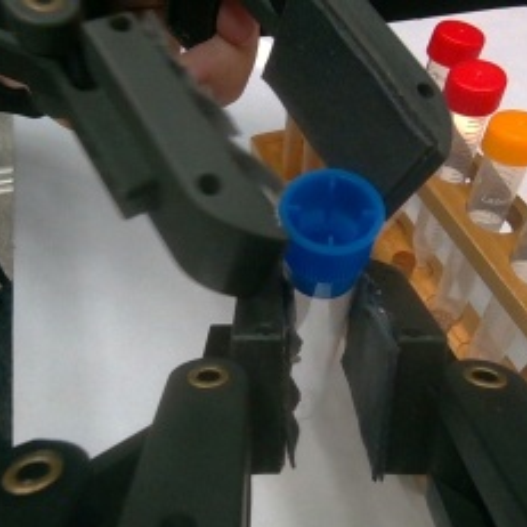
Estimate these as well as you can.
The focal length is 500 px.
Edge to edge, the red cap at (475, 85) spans 2.0 centimeters.
